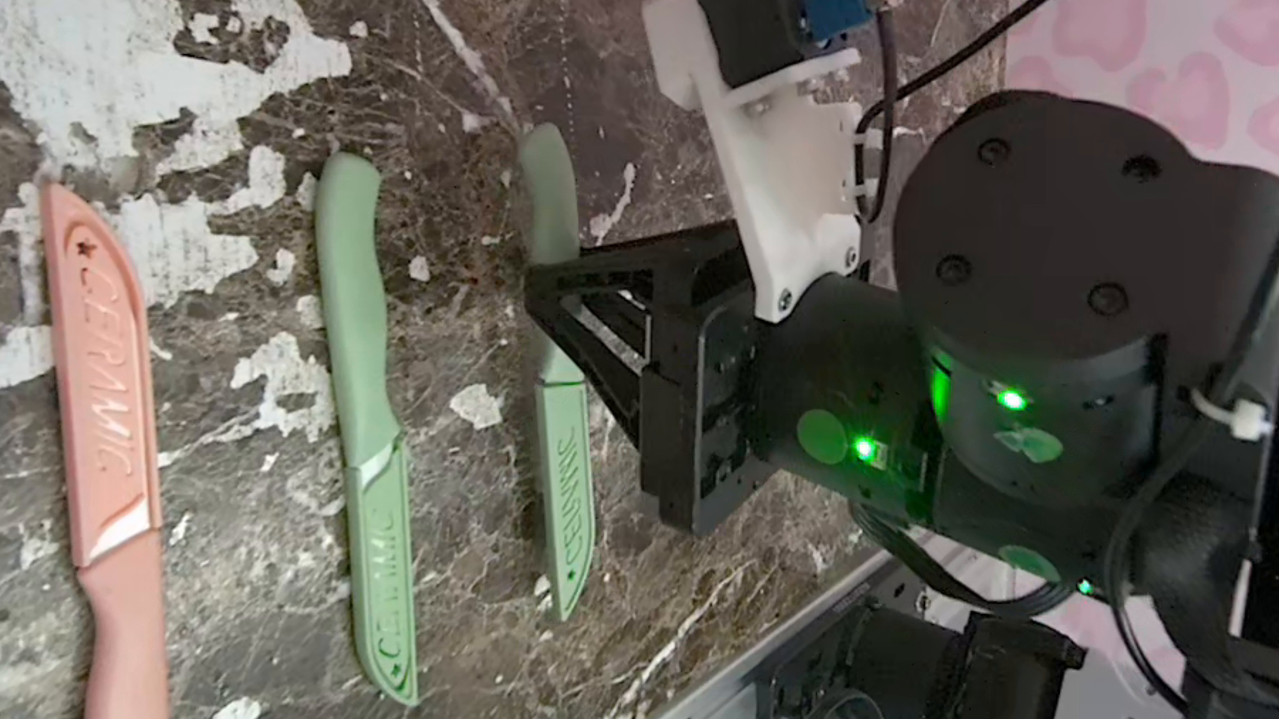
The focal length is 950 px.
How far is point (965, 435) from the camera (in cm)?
19.2
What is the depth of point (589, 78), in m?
0.364
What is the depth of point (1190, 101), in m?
0.771
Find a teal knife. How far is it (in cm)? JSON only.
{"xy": [348, 201], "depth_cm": 27.8}
